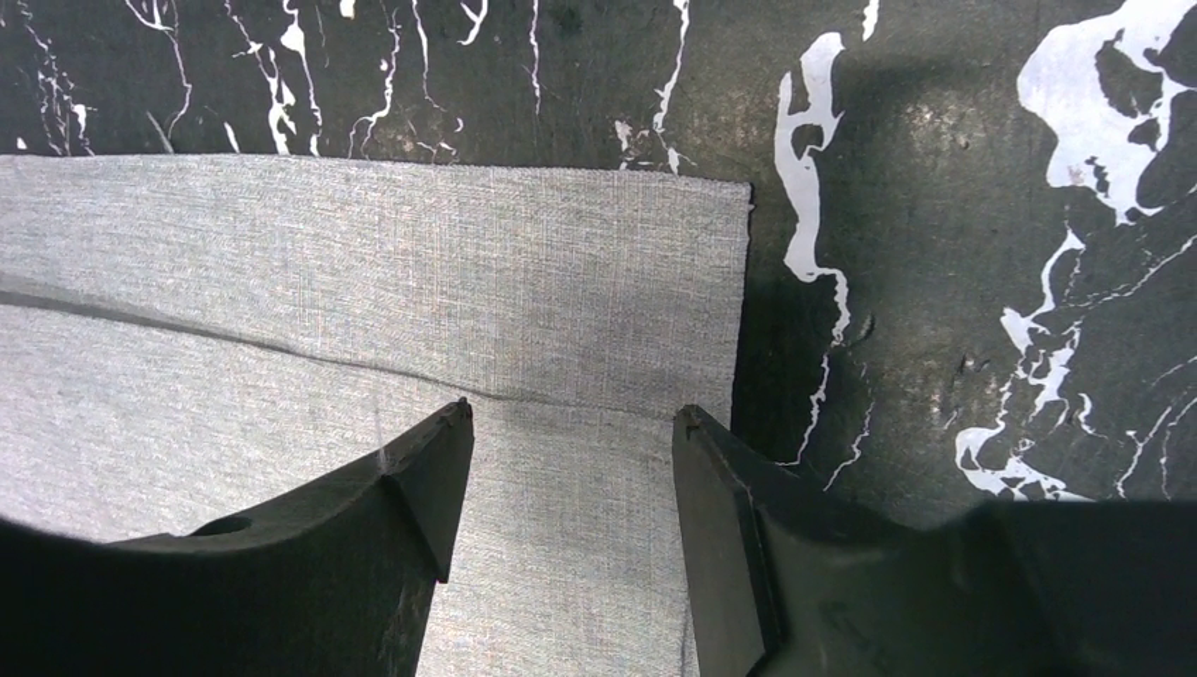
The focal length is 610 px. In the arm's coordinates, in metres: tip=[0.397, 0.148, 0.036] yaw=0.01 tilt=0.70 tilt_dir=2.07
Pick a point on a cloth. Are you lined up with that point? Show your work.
Cloth: pixel (260, 303)
Where the gripper would land if lowered straight down: (598, 389)
Gap right in the picture ≈ -0.118 m
Gap up in the picture ≈ 0.016 m
Picture right, in the arm's axes = (cos(yaw), sin(yaw)) = (cos(0.01), sin(0.01)) = (1.000, 0.010)
Picture up, in the arm's axes = (-sin(yaw), cos(yaw)) = (-0.010, 1.000)
Move = gap right * picture right + gap up * picture up = -0.118 * (1.000, 0.010) + 0.016 * (-0.010, 1.000) = (-0.118, 0.015) m
Goal = tip + move = (0.397, 0.148) + (-0.118, 0.015) = (0.279, 0.163) m
Length of the move = sqrt((-0.118)^2 + 0.015^2) = 0.119 m
Lined up (within 0.02 m)? 0.119 >= 0.02, so no
